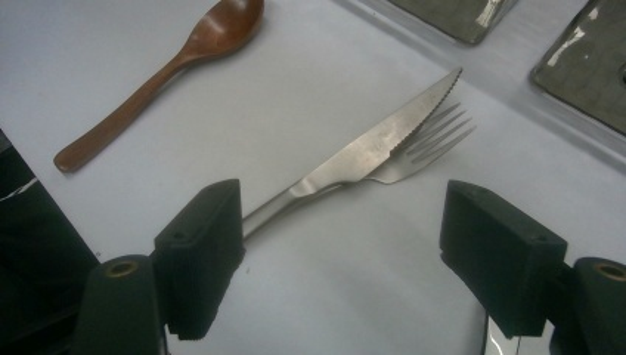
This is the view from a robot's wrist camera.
> farther from camera: point (135, 48) or the knife at (369, 151)?
Point (135, 48)
> Could you estimate how far point (476, 268) is from the camera?
~83 mm
> What is the depth value of point (371, 90)?
~215 mm
> Tell me the distance from the viewpoint to point (549, 201).
~181 mm
> Where along the depth axis is point (391, 318), counting from the camera?
~166 mm
